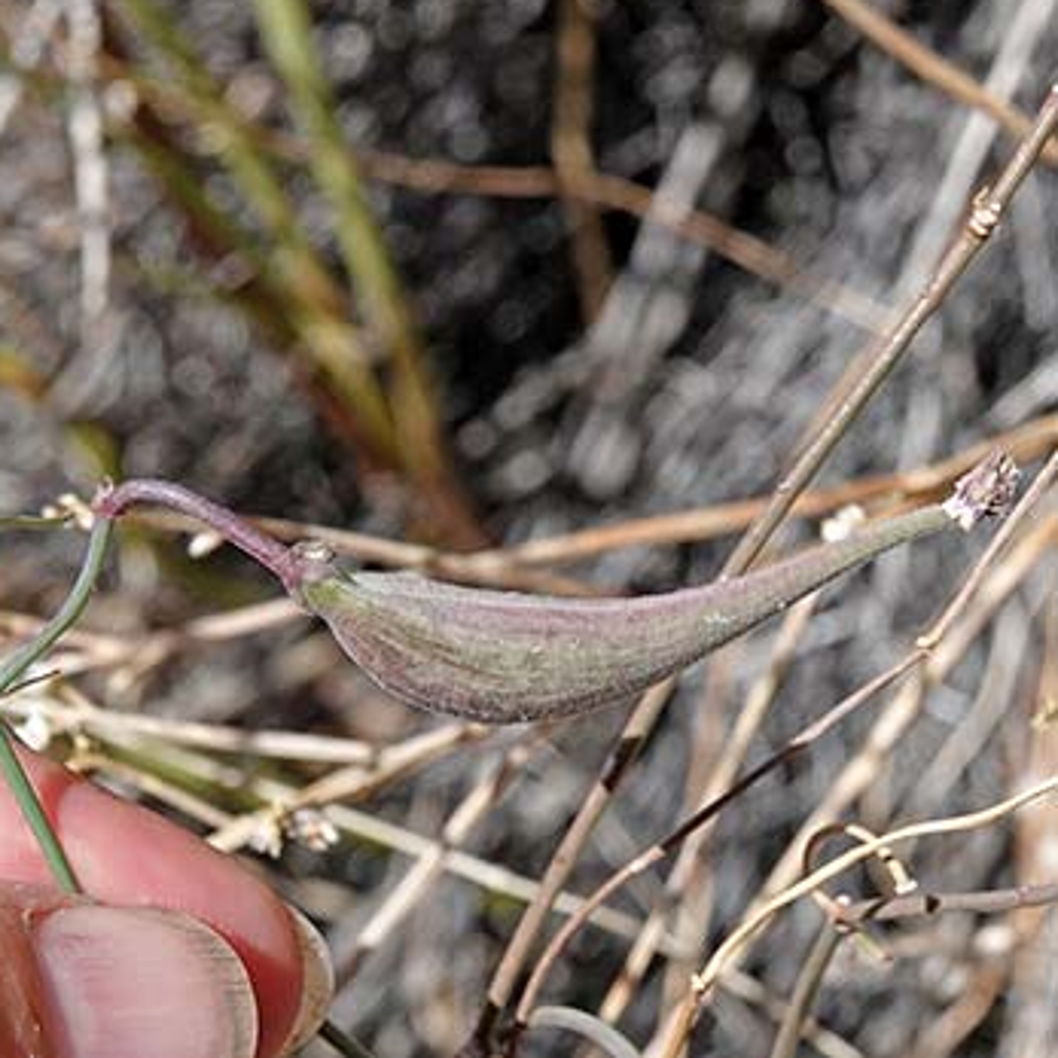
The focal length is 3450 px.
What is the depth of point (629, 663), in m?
0.252
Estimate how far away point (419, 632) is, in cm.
25.5
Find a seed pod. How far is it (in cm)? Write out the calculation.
Pixel: (556, 632)
Edges: (108, 513), (1004, 504)
Size in the image = sqrt((1004 - 108)**2 + (513 - 504)**2) = 896 px
Real size ~ 6.6 cm
Distance = focal length * real size / size in the image = 3450 * 6.6 / 896 = 25.4 cm
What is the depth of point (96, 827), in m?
0.348
